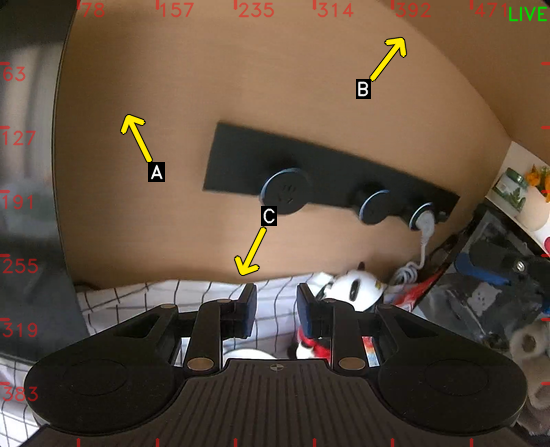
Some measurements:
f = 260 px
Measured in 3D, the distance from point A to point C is 28.1 centimeters.
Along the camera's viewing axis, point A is 22.2 centimeters out.
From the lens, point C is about 40.3 centimeters away.
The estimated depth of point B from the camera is 24.4 centimeters.
